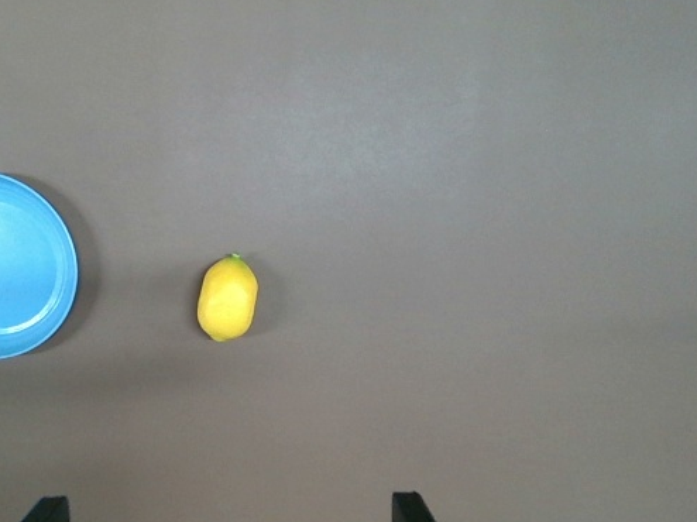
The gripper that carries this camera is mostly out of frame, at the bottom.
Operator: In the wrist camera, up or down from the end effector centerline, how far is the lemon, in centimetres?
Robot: up by 2.2 centimetres
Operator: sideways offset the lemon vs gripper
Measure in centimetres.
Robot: left by 2.5 centimetres
